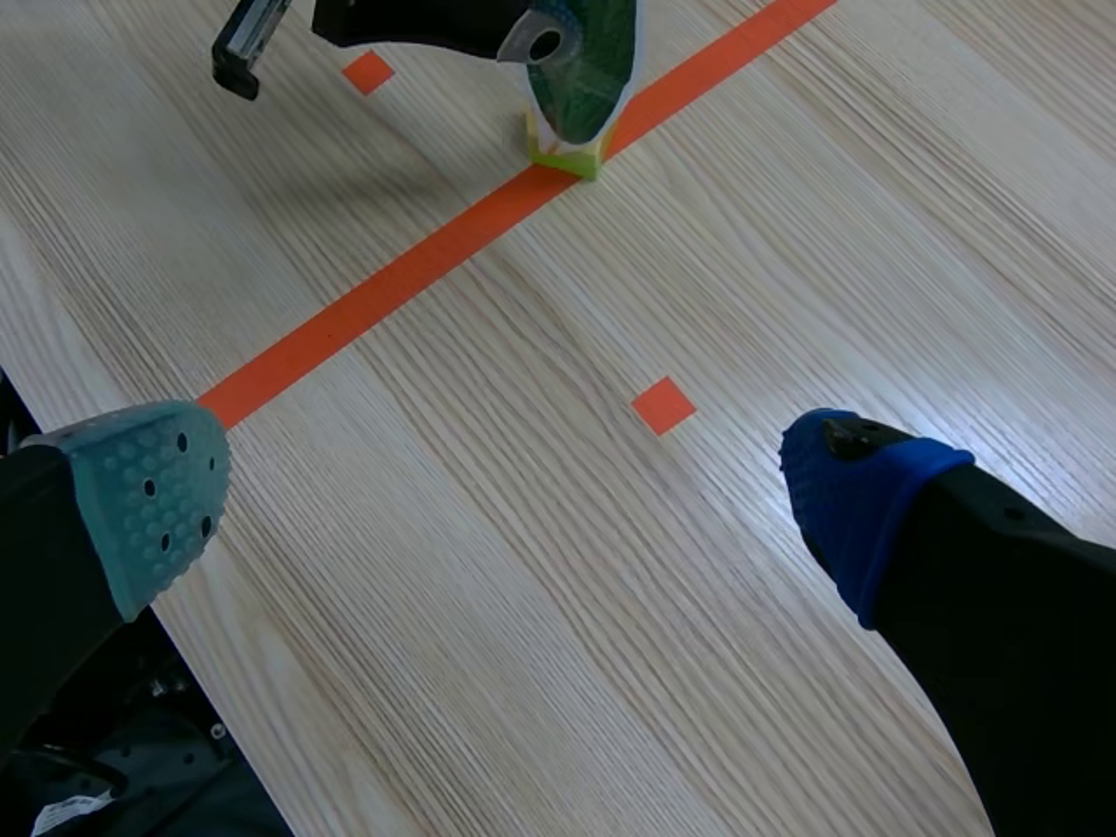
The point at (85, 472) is 0.192m above the tabletop.
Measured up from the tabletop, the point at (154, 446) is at 0.183m.
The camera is 0.274m above the tabletop.
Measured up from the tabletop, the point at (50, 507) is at 0.195m.
